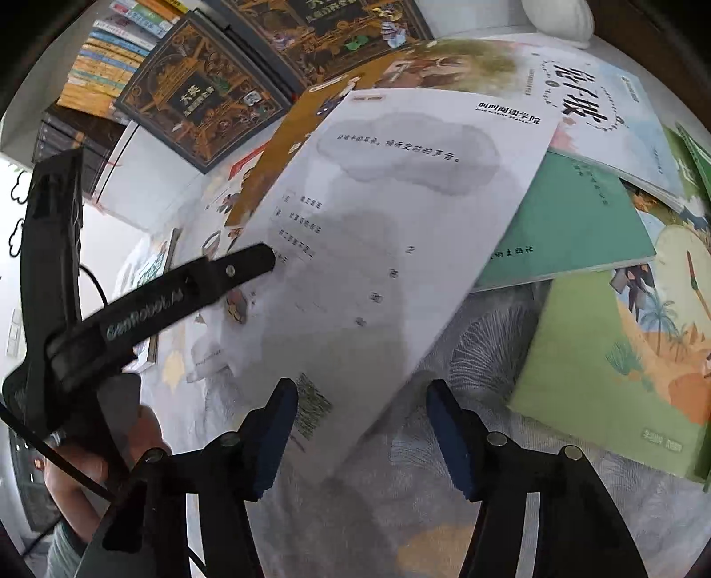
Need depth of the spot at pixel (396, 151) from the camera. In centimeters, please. about 12.5 cm
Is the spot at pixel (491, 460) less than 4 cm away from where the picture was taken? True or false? false
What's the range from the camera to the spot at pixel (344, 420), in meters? about 0.114 m
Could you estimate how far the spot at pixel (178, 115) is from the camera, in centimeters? about 25.3 cm
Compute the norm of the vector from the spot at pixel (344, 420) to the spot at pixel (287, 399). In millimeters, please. about 27 mm
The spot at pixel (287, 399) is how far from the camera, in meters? about 0.104 m
